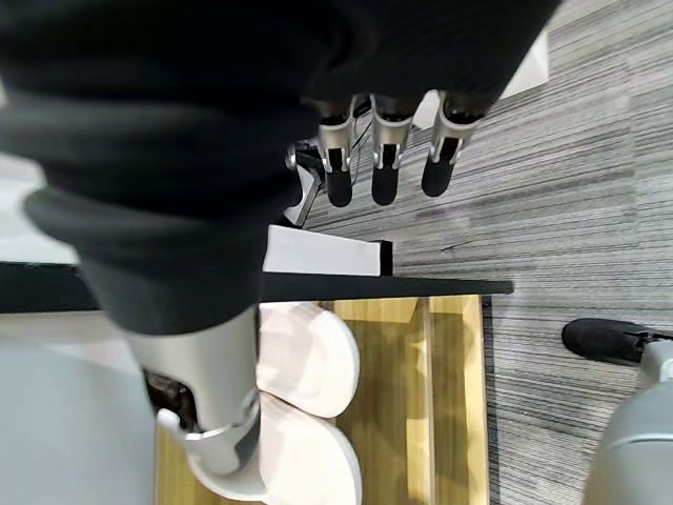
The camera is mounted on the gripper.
checking depth order, pixel x=339, y=324 or pixel x=539, y=122 nearer the camera?
pixel x=339, y=324
I'm trying to figure out if pixel x=417, y=267 or pixel x=578, y=221 is closer to the camera. Which?
pixel x=578, y=221
Checking: how far is pixel x=653, y=57 from my camera right now? I need it in cm. Round it. Number only.
49
the depth at pixel x=351, y=352? I need it in cm. Round it. Number only.
27
What is the true 3D distance from pixel x=339, y=324 to pixel x=411, y=80? I need it in cm. Round it. Number only.
23
Tell me the distance from the viewpoint to pixel x=411, y=80. I need it in cm. Round it. Number only.
6
Next, the distance between pixel x=417, y=267 and pixel x=539, y=122. I need it in cm. Round it. Number only.
35
